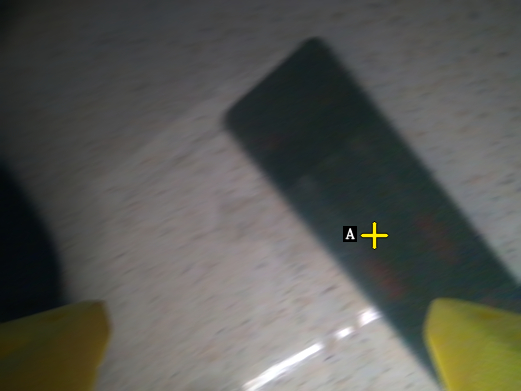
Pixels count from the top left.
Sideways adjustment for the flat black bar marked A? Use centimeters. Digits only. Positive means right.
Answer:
5.7
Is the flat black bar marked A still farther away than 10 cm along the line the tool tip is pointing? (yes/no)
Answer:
No
